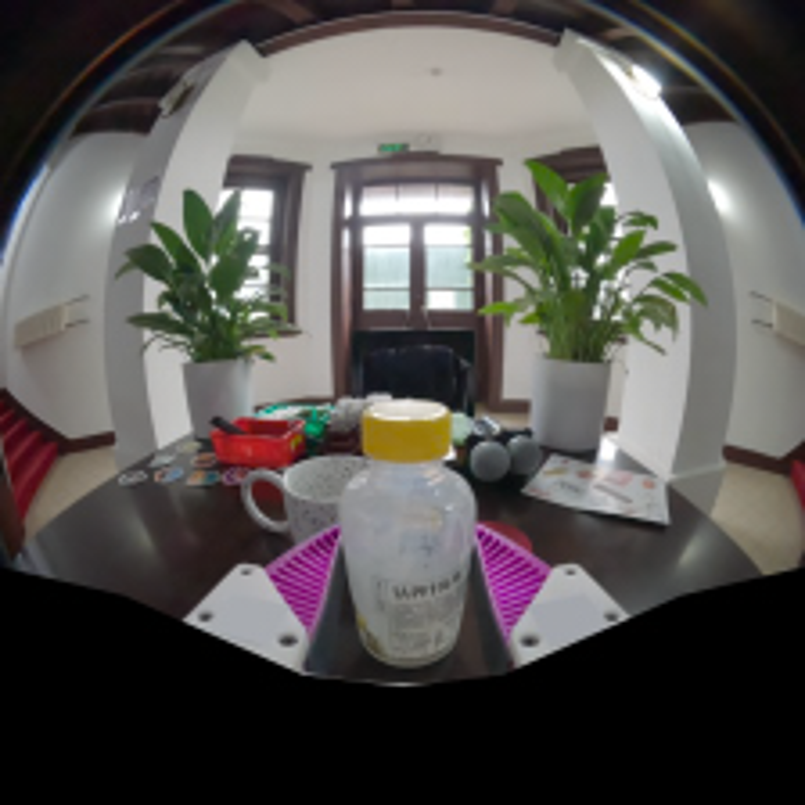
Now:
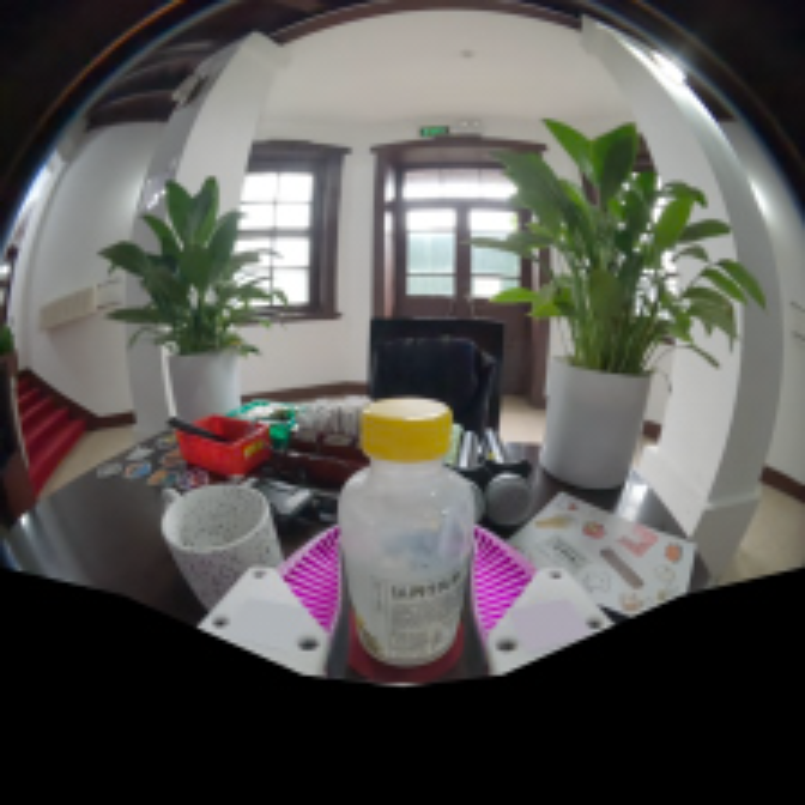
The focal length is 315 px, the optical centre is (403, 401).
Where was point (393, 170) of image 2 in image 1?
[351, 187]
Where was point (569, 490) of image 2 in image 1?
[558, 452]
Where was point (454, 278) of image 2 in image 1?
[409, 292]
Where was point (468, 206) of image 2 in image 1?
[424, 221]
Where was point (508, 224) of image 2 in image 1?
[462, 238]
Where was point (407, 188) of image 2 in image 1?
[365, 204]
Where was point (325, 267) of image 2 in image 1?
[285, 284]
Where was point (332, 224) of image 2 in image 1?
[292, 241]
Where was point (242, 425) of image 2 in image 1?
[280, 423]
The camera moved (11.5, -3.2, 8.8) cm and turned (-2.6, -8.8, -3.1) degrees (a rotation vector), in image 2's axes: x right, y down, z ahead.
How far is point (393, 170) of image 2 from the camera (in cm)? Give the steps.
Match in image 1: (351, 187)
Lens distortion: too large to triangulate
Depth by eye ≈ 295.2 cm
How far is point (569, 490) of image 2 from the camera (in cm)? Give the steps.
Match in image 1: (558, 452)
Lens distortion: too large to triangulate
Depth by eye ≈ 35.9 cm
